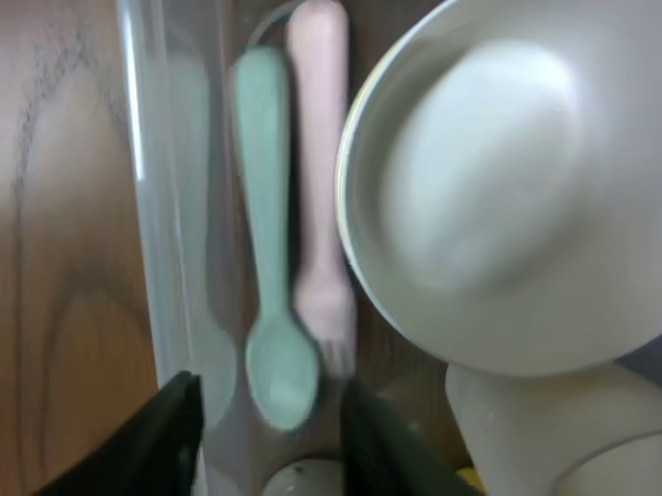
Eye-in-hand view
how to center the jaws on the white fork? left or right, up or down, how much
1.8 centimeters to the right; 7.8 centimeters up.
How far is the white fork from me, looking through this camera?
16.5 centimeters.
